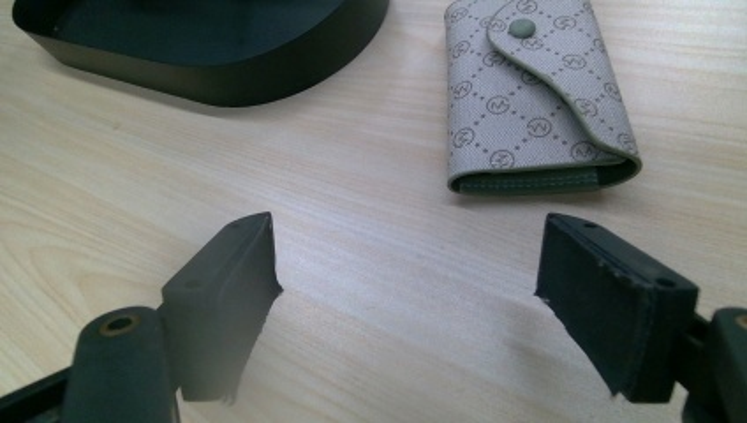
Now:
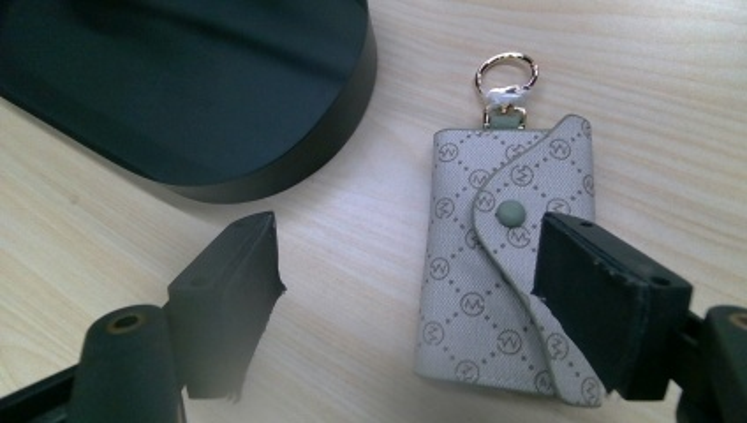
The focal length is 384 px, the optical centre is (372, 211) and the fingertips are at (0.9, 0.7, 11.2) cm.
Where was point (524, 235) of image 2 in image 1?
[536, 42]
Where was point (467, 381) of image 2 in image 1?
[504, 168]
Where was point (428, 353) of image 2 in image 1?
[461, 154]
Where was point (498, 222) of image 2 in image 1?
[511, 37]
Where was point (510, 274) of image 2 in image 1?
[529, 65]
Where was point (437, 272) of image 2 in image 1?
[461, 92]
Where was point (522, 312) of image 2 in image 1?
[546, 103]
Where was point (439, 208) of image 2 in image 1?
[456, 51]
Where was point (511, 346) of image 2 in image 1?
[542, 130]
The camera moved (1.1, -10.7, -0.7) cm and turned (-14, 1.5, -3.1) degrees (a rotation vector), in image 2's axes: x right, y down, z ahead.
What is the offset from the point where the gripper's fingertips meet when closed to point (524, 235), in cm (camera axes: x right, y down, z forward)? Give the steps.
Match in image 1: (536, 42)
Lens distortion: small
Without the rotation = (536, 42) rotated by (14, -1.5, 3.1) degrees = (561, -72)
Shift in y = -72 - 235 = -307 px
Pixels from centre = -72 - 211 = -283 px
Depth = (focal length * move down - pixels from centre * move ahead) / shift = (384 * (-10.7) - (-283) * (-0.7)) / (-307) = (-4108.8 - 198.1) / (-307) = -4306.9 / (-307) = 14.0 cm
Right of the camera = (x - centre x) * depth / focal length = (524 - 372) * 14.0 / 384 = 5.5 cm
Down from the camera = (y - centre y) * depth / focal length = (235 - 211) * 14.0 / 384 = 0.9 cm
Offset = (right, down, depth) - fingertips = (5.5, 0.9, 14.0) - (0.9, 0.7, 11.2) = (4.6, 0.2, 2.8) cm
Would the fingertips close on that exact spot? no
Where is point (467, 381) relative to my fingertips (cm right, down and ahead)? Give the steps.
Match in image 1: (504, 168)
Lens distortion: small
Without the rotation = (504, 168) rotated by (14, -1.5, 3.1) degrees = (505, 77)
Shift in y = 77 - 381 = -304 px
Pixels from centre = 77 - 211 = -134 px
Depth = (focal length * move down - pixels from centre * move ahead) / shift = (384 * (-10.7) - (-134) * (-0.7)) / (-304) = (-4108.8 - 93.8) / (-304) = -4202.6 / (-304) = 13.8 cm
Right of the camera = (x - centre x) * depth / focal length = (467 - 372) * 13.8 / 384 = 3.4 cm
Down from the camera = (y - centre y) * depth / focal length = (381 - 211) * 13.8 / 384 = 6.1 cm
Offset = (right, down, depth) - fingertips = (3.4, 6.1, 13.8) - (0.9, 0.7, 11.2) = (2.5, 5.4, 2.6) cm
Would the fingertips close on that exact spot? no
